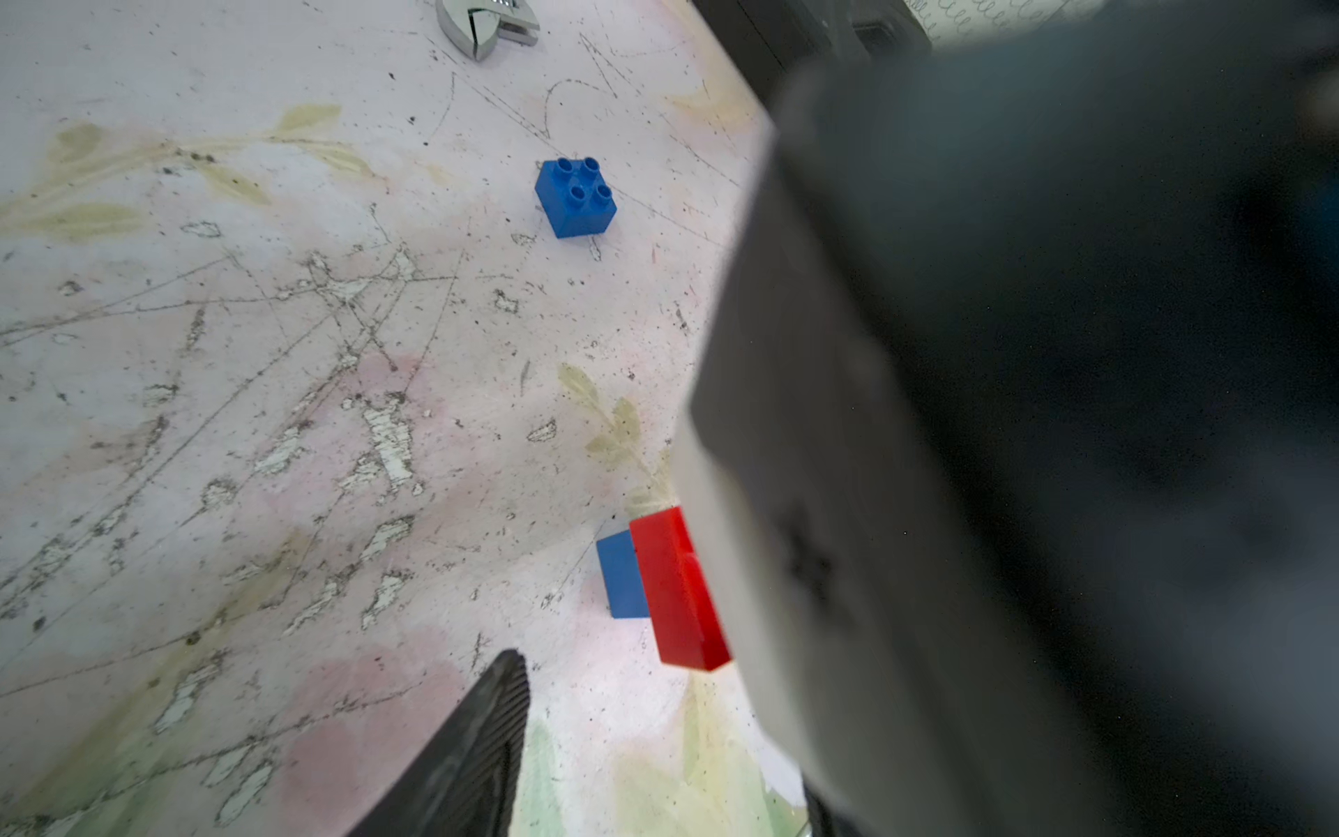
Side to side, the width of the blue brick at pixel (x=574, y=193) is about 3.4 cm.
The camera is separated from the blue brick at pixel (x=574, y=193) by 24.5 cm.
